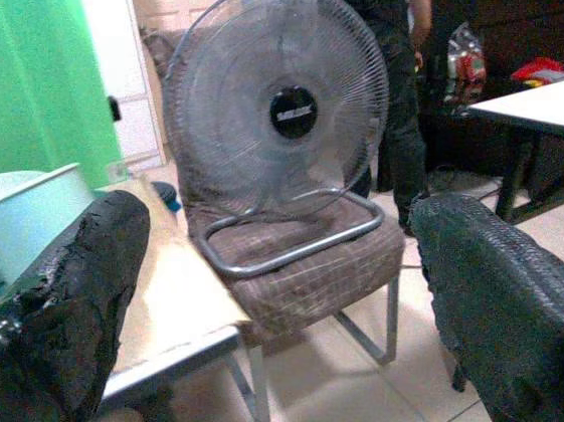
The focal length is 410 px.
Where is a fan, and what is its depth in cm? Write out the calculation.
Position in the image: (276, 85)
Opposite edges: (165, 104), (386, 107)
Span in pixels = √((386 − 165)² + (107 − 104)²) = 221 px
Actual span ≈ 41.1 cm
Depth = focal length × actual span / span in pixels = 410 × 41.1 / 221 = 76.2 cm
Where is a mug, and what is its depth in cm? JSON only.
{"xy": [15, 226], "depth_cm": 25.5}
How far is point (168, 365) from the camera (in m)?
0.266
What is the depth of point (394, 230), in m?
0.849
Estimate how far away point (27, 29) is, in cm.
45.3
